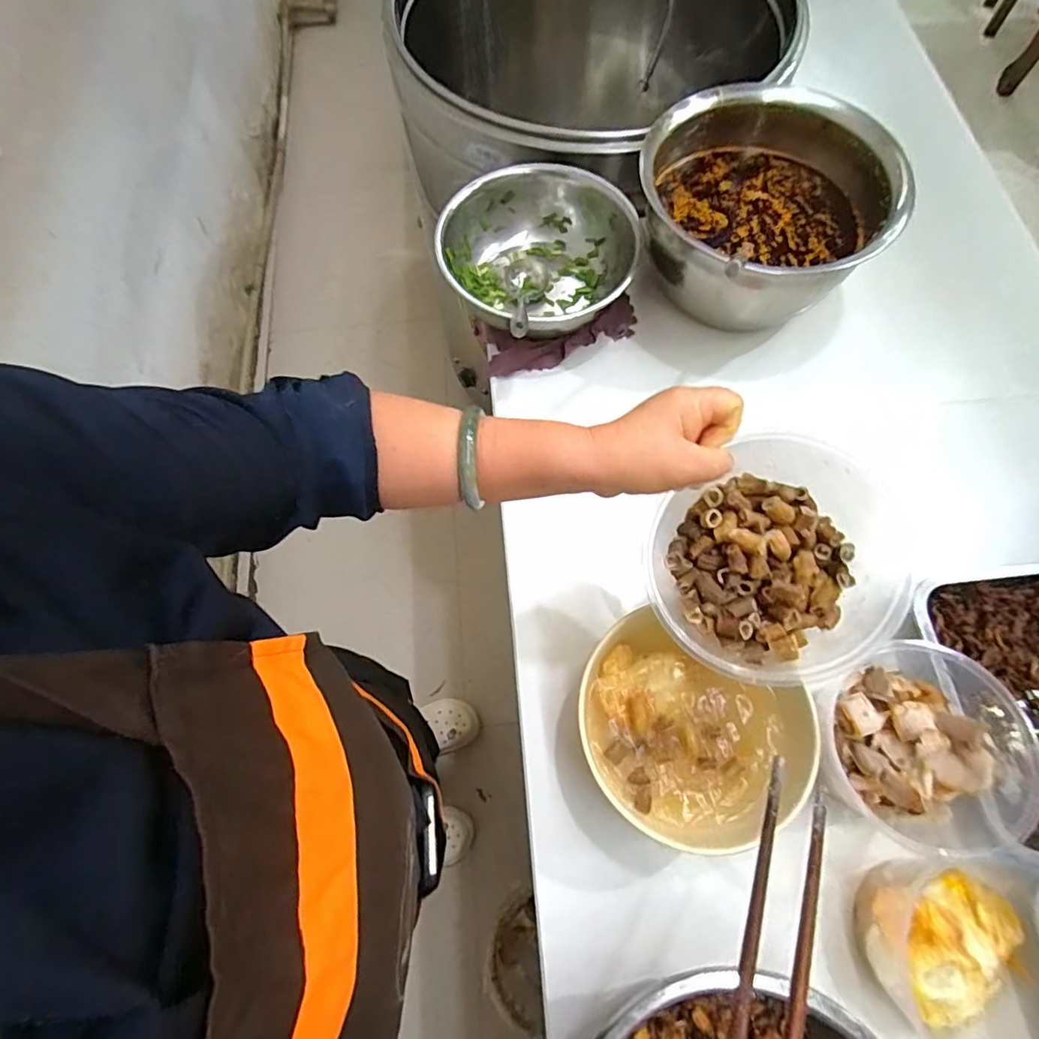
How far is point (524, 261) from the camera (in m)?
0.69
